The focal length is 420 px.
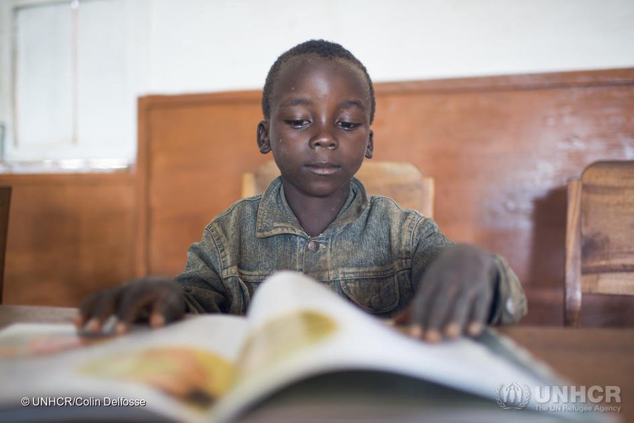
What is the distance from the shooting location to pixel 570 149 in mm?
1147

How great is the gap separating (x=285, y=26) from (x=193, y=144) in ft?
1.58

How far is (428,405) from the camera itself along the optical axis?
205 millimetres

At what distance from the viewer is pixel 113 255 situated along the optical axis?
1.48 meters

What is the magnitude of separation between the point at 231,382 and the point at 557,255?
45.7 inches

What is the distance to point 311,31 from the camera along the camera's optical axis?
1.33m

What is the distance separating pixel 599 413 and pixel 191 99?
1380 millimetres

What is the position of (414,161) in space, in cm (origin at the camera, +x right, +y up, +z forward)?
(28, 15, 124)

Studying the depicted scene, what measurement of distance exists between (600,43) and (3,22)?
206 centimetres

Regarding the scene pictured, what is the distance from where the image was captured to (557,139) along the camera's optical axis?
115 cm

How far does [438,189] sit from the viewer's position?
123 centimetres

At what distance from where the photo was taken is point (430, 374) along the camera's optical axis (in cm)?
20

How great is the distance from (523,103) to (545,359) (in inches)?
41.0

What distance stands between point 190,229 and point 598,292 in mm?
1133

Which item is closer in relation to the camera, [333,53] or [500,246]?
[333,53]

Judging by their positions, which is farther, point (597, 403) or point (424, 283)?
point (424, 283)

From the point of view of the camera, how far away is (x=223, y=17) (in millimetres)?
1399

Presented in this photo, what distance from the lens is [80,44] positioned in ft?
5.24

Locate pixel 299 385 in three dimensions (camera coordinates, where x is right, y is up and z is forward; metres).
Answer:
(-0.01, -0.09, 0.22)

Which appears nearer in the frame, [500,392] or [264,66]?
[500,392]

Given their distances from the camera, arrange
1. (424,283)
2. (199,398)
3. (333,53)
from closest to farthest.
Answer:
(199,398)
(424,283)
(333,53)

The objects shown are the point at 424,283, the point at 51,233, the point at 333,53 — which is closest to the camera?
the point at 424,283

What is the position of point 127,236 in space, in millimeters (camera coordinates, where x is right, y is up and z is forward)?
(-656, -87, 1466)
